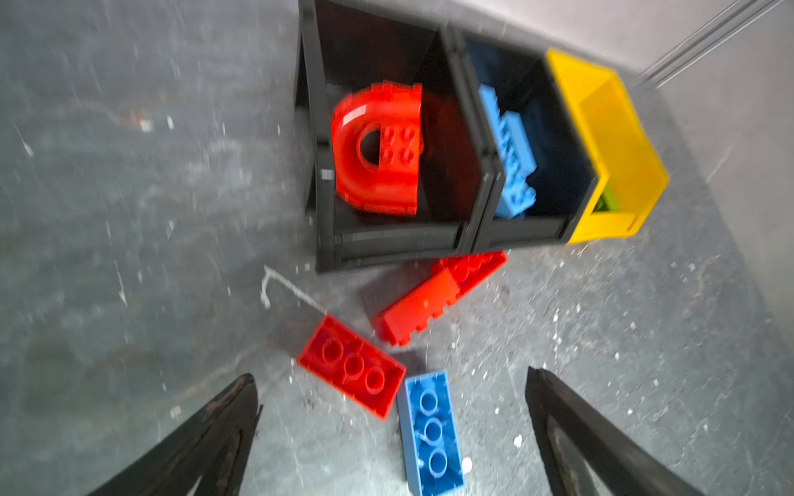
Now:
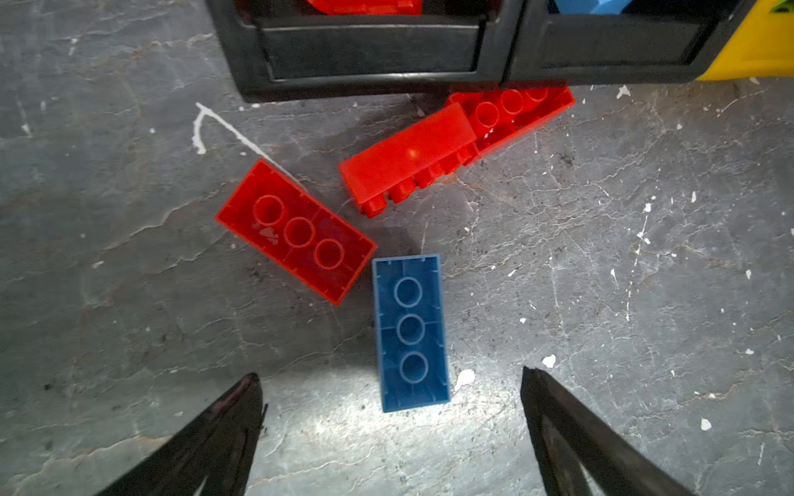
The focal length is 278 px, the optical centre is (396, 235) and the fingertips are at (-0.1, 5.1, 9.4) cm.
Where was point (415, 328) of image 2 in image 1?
[435, 431]
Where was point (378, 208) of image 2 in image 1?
[405, 342]
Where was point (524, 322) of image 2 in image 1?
[497, 412]
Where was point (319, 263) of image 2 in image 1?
[368, 388]
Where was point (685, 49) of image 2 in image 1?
[557, 230]
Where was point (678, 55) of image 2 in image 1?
[554, 233]
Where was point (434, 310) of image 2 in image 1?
[446, 414]
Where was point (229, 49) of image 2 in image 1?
[322, 247]
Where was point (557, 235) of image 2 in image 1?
[508, 343]
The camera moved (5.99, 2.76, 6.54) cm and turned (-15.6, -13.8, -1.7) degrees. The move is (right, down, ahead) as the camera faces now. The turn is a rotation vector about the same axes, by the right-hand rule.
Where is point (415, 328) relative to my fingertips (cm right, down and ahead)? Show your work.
Same point in image 1: (435, 431)
Lens distortion: small
Corrected for the turn = (435, 431) rotated by (15.6, 13.8, 1.7) degrees = (492, 343)
Parallax in x = 492 - 415 = 77 px
Pixels from centre = 492 - 396 = 96 px
Depth = (focal length × move right - pixels from centre × move ahead) / parallax = (278 × 5.99 - 96 × 6.54) / 77 = (1665.22 - 627.84) / 77 = 1037.38 / 77 = 13.5 cm
Right of the camera ≈ 0.9 cm
Down from the camera ≈ 4.3 cm
Offset = (right, down, depth) - fingertips = (0.9, 4.3, 13.5) - (-0.1, 5.1, 9.4) = (1.0, -0.8, 4.1) cm
If I closed now, would that point be between the fingertips? no
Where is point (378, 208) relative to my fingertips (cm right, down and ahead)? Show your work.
Same point in image 1: (405, 342)
Lens distortion: small
Corrected for the turn = (405, 342) rotated by (15.6, 13.8, 1.7) degrees = (469, 265)
Parallax in x = 469 - 378 = 91 px
Pixels from centre = 469 - 396 = 73 px
Depth = (focal length × move right - pixels from centre × move ahead) / parallax = (278 × 5.99 - 73 × 6.54) / 91 = (1665.22 - 477.42) / 91 = 1187.8 / 91 = 13.1 cm
Right of the camera = (x - centre x) × depth / focal length = (378 - 396) × 13.1 / 278 = -0.8 cm
Down from the camera = (y - centre y) × depth / focal length = (208 - 235) × 13.1 / 278 = -1.3 cm
Offset = (right, down, depth) - fingertips = (-0.8, -1.3, 13.1) - (-0.1, 5.1, 9.4) = (-0.7, -6.4, 3.7) cm
If I closed now, would that point be between the fingertips? no
